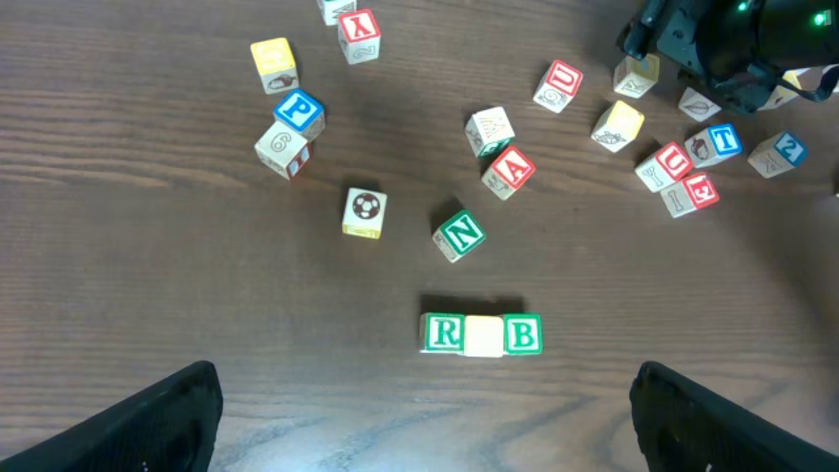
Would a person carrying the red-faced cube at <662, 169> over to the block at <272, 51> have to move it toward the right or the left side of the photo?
left
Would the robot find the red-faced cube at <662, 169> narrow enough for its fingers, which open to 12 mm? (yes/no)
no
